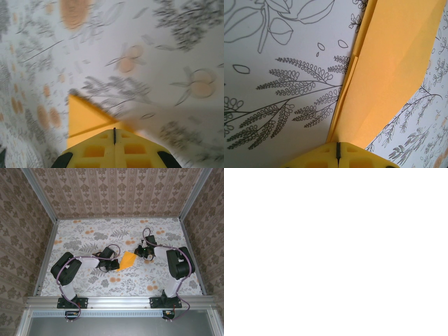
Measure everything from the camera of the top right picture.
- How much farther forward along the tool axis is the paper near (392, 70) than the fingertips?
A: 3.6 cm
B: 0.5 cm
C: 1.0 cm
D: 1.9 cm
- A: 3.6 cm
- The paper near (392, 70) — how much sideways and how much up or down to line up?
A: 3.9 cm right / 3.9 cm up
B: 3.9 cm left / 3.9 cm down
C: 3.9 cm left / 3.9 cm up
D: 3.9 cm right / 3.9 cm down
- A: 3.9 cm right / 3.9 cm up
